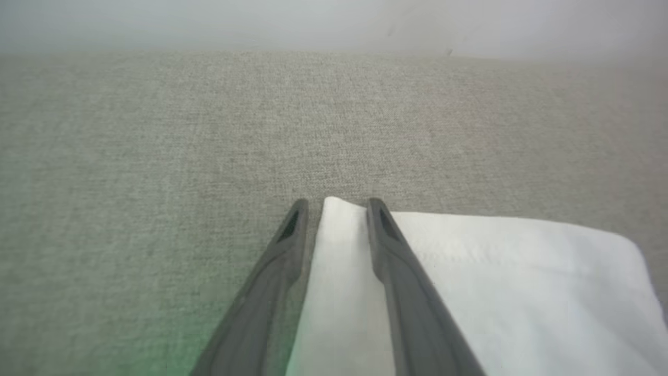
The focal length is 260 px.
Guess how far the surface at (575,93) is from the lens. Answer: About 172 millimetres
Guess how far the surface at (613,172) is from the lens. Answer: About 136 millimetres
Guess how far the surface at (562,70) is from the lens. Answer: About 184 millimetres
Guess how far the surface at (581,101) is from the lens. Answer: About 167 millimetres
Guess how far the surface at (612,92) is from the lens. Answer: About 180 millimetres
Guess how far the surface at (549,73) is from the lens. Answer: About 180 millimetres
